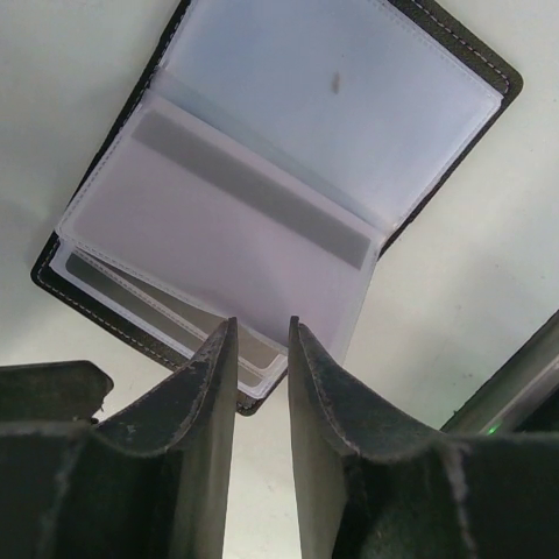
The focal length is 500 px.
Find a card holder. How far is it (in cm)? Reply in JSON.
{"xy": [312, 107], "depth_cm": 17.1}
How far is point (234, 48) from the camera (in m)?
0.166
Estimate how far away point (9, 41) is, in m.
0.169
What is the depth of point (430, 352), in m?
0.199
